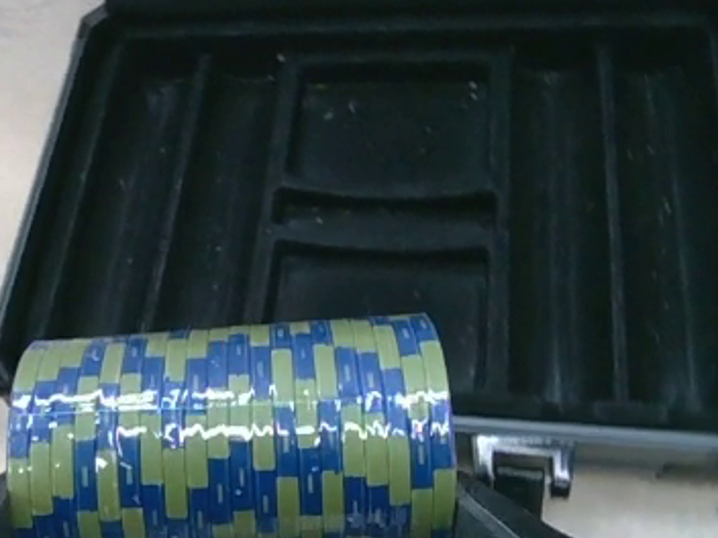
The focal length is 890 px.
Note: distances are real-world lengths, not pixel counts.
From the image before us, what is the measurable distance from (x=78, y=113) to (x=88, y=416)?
33.0 centimetres

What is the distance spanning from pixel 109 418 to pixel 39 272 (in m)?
0.288

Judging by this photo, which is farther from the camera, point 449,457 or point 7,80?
point 7,80

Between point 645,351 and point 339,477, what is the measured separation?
0.272 metres

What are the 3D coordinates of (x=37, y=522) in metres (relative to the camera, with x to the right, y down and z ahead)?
(-0.047, 0.037, 0.124)

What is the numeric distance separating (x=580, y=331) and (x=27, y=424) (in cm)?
28.7

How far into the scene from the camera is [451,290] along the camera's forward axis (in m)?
0.398

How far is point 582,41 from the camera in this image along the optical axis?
42.6 cm

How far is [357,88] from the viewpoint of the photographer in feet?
1.494

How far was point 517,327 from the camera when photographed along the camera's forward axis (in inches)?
15.03

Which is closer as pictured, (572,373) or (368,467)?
(368,467)

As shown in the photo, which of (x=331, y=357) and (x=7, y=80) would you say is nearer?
(x=331, y=357)

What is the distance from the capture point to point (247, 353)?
13.6cm

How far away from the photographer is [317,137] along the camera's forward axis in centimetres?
44.4

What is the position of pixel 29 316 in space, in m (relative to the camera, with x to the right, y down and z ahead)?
(-0.148, 0.021, 0.382)

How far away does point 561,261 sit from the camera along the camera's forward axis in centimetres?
39.5

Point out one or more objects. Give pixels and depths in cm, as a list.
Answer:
- chip roll (229,447): 12.7 cm
- briefcase (392,151): 43.7 cm

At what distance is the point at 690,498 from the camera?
360 millimetres
